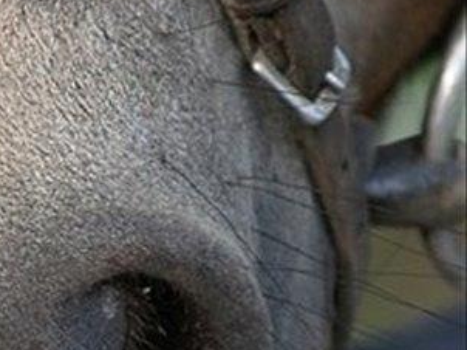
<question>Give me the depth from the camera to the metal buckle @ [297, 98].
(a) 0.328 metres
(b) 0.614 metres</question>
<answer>(b)</answer>
